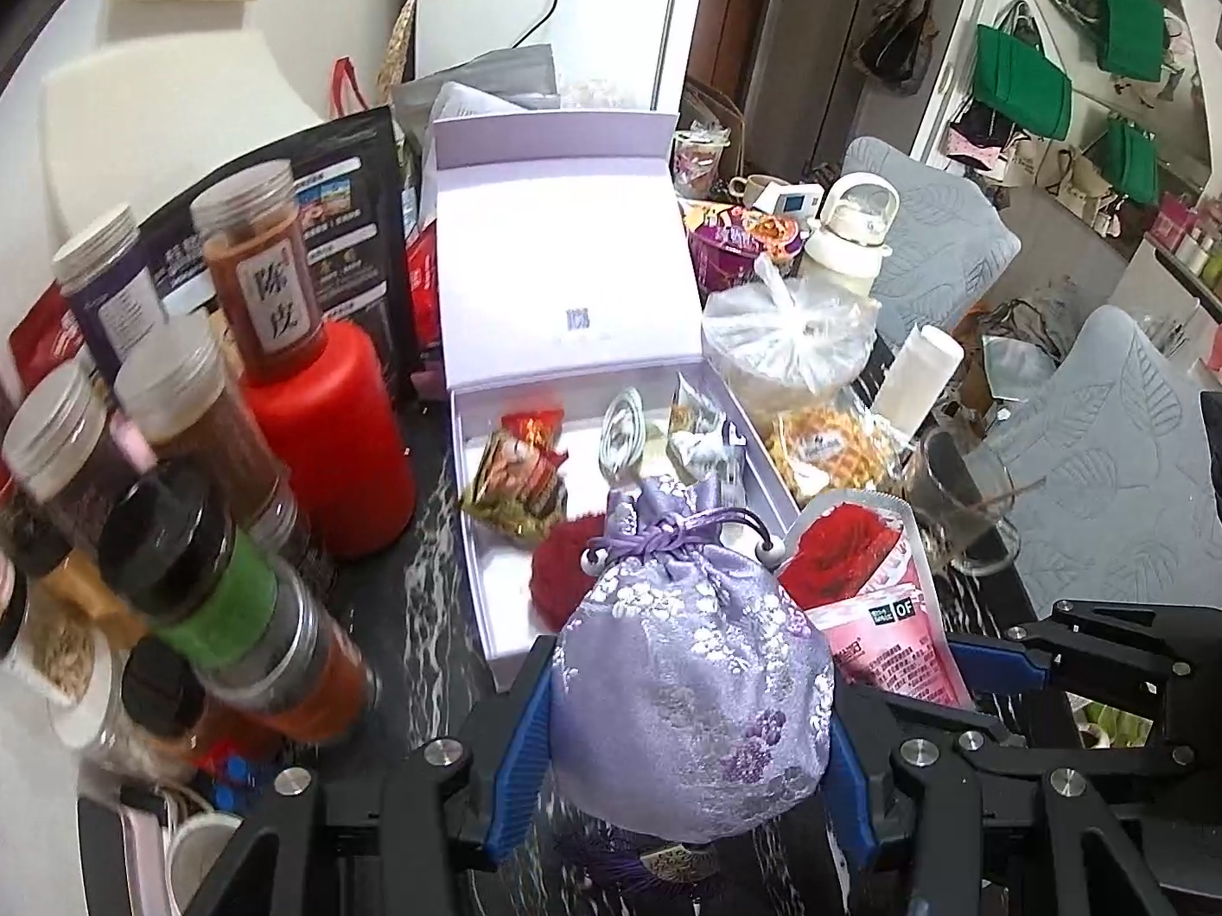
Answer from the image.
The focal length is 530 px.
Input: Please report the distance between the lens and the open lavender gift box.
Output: 0.450 meters
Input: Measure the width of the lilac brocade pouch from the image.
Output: 0.054 meters
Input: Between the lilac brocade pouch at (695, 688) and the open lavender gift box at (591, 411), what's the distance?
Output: 0.389 meters
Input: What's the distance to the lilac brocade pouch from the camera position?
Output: 0.087 meters
